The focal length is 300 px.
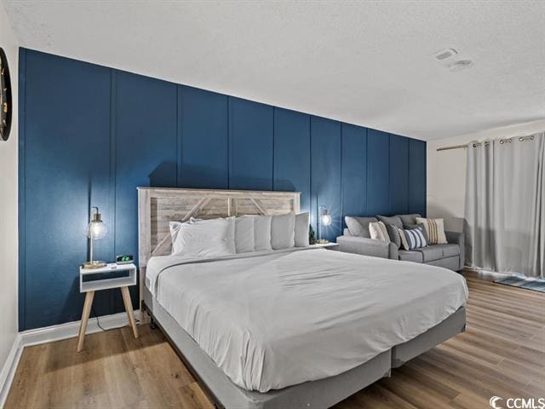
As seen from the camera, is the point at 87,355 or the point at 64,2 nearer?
the point at 64,2

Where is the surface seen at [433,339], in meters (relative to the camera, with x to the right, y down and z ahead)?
(1.18, 0.99, 2.17)

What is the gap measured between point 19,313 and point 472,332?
414 cm

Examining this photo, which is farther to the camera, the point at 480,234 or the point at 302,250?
the point at 480,234

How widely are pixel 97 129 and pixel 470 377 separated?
12.6ft

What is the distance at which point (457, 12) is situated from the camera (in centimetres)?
207

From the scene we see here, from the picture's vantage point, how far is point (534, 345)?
2.60 m

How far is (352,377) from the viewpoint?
1628mm

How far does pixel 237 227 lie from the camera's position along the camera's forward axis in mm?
3332

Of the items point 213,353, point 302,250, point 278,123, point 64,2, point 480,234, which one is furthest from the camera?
point 480,234

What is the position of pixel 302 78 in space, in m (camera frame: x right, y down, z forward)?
(0.33, -1.38, 3.25)

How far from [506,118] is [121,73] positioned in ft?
17.6

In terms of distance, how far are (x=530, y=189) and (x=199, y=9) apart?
18.1ft

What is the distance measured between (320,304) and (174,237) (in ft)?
6.32

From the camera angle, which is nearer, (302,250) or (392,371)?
(392,371)

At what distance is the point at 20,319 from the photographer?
2.59 metres

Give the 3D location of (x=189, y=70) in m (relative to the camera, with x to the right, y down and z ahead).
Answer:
(-0.86, -1.38, 3.06)

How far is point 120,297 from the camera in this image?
3061mm

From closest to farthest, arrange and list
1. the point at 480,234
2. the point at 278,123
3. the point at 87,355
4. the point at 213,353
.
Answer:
the point at 213,353
the point at 87,355
the point at 278,123
the point at 480,234

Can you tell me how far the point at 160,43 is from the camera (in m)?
2.54

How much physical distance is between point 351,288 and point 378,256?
8.32 feet

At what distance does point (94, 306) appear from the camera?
2.93 metres

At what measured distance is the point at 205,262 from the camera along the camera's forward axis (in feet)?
9.04
